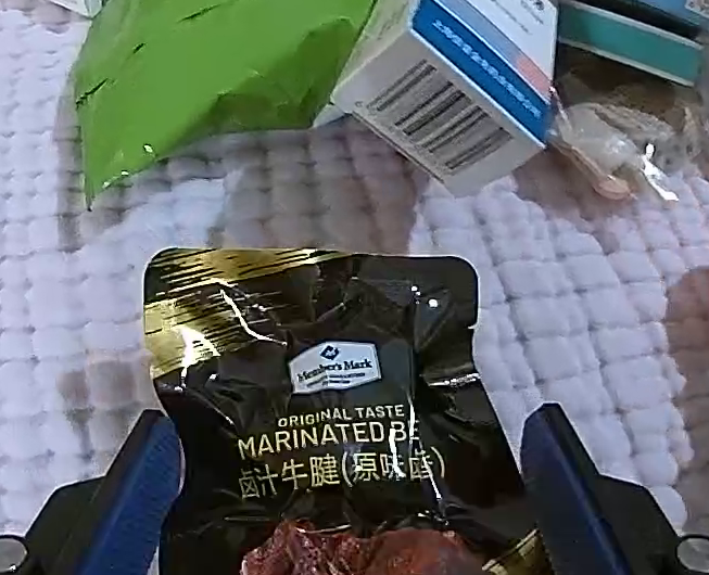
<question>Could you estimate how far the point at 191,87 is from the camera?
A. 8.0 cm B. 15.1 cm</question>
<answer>B</answer>
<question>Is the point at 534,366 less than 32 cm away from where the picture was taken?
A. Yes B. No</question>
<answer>A</answer>
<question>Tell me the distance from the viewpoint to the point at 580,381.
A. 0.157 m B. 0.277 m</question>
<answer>A</answer>
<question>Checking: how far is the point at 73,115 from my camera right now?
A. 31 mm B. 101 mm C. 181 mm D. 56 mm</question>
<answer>C</answer>
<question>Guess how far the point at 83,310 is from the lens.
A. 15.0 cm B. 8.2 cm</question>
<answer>A</answer>
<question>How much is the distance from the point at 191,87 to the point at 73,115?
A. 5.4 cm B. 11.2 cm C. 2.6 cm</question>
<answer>A</answer>
